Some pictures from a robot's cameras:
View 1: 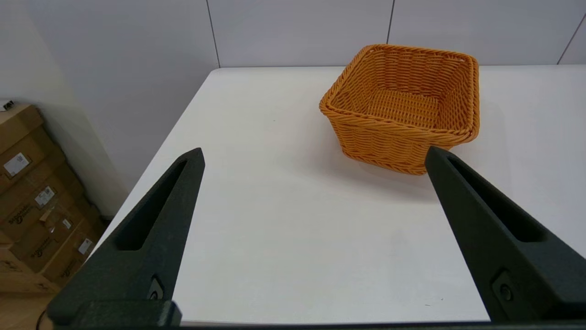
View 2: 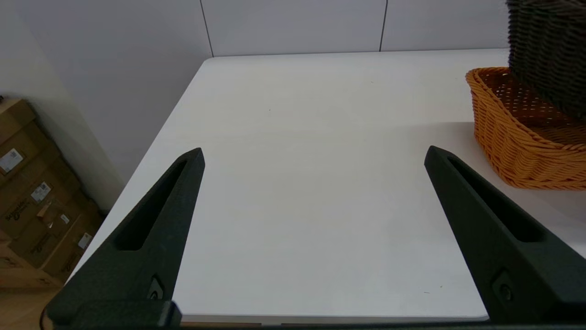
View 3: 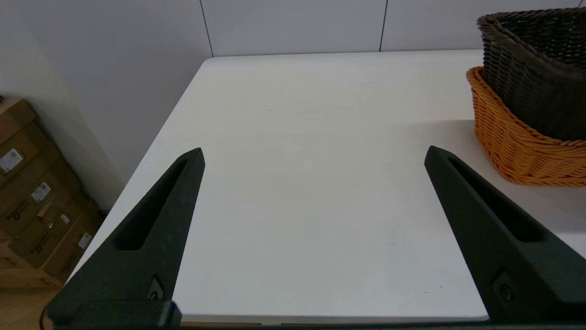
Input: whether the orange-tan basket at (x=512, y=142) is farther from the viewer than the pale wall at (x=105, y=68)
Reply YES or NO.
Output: NO.
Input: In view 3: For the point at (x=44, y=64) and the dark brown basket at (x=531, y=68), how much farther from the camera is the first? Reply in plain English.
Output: I'd say 43.9 cm.
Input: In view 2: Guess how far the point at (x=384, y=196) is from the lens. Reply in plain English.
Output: 36.7 cm, roughly.
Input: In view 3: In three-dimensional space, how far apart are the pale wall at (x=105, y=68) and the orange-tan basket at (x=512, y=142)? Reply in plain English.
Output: Approximately 84.3 cm.
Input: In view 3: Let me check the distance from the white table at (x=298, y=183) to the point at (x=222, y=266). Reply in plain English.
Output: Best guess: 14.0 cm.
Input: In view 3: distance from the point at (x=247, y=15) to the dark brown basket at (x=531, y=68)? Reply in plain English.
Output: The distance is about 53.6 cm.
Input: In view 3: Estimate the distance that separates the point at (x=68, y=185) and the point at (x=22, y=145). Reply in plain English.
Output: My estimate is 20.0 cm.
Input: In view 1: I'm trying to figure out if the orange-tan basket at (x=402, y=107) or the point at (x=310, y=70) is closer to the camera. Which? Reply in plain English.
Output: The orange-tan basket at (x=402, y=107), it seems.
